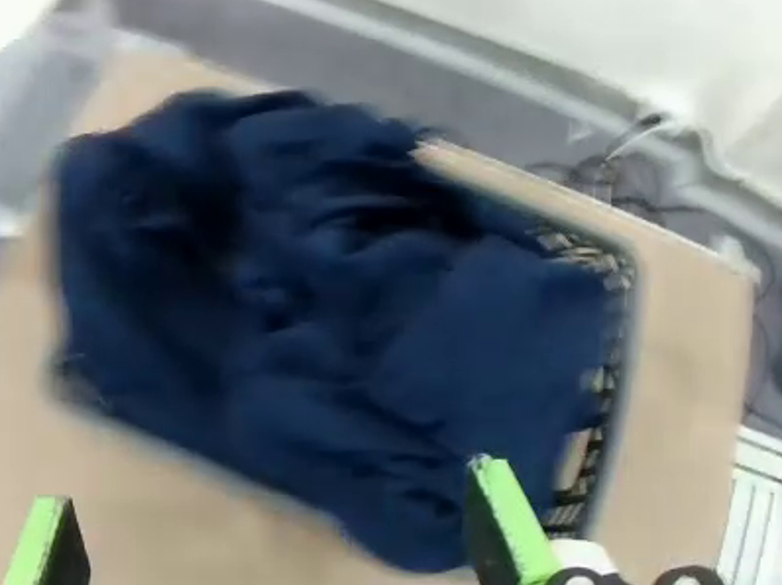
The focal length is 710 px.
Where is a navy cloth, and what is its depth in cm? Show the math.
Location: (303, 309)
Endpoints: (232, 470), (411, 132)
Apparent span = sqrt((411 - 232)^2 + (470 - 132)^2) = 382 px
Physical span: about 20.3 cm
Depth = focal length * physical span / apparent span = 710 * 20.3 / 382 = 37.7 cm
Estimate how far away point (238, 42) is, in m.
1.70
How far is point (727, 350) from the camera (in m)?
0.52
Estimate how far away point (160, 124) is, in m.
0.34
